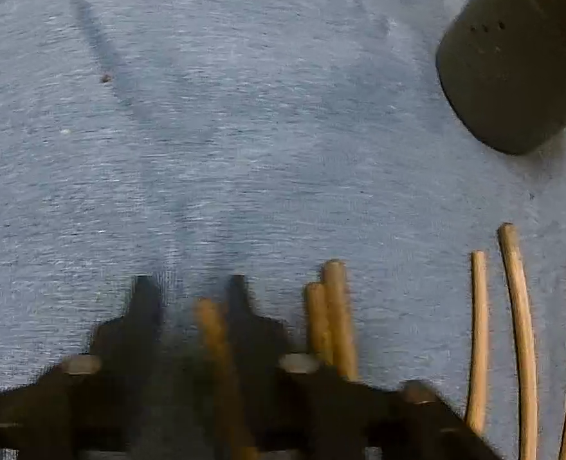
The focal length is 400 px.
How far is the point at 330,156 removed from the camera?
0.149m

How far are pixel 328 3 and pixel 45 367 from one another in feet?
0.645

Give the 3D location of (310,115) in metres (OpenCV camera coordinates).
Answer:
(0.012, -0.044, 0.152)

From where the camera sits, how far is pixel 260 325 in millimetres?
100

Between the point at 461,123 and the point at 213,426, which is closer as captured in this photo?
the point at 213,426

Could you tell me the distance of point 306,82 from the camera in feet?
0.508

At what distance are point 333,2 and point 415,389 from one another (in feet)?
0.556

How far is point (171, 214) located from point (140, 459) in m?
0.086

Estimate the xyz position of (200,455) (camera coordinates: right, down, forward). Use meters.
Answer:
(-0.023, 0.076, 0.116)

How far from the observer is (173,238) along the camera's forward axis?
130 mm

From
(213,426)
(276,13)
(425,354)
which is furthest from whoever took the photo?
(276,13)

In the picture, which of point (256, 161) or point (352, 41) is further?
point (352, 41)

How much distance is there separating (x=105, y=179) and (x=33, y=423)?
9.5 centimetres

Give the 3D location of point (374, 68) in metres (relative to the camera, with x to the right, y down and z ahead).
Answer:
(0.044, -0.070, 0.164)

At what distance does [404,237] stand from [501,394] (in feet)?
0.278

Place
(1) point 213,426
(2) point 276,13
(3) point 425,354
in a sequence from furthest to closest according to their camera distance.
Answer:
(2) point 276,13
(3) point 425,354
(1) point 213,426

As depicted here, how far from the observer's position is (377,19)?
0.173 metres

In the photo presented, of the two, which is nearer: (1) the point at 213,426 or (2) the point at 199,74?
(1) the point at 213,426

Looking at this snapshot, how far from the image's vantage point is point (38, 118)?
0.128m

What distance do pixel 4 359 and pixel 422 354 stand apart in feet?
0.494

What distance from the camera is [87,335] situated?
116mm

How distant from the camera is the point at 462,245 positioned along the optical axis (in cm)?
15.2

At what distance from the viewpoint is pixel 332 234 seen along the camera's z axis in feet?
0.466
